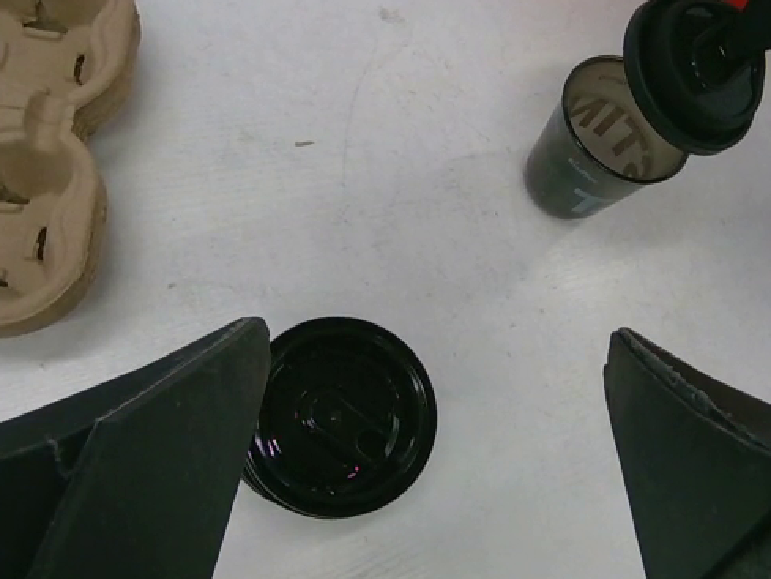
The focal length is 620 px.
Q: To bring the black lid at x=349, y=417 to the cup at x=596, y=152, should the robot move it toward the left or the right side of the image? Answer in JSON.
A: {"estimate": "right"}
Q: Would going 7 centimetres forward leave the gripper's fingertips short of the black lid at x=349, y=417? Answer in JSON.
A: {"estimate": false}
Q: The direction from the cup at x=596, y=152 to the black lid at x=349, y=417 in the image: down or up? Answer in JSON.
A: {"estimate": "down"}
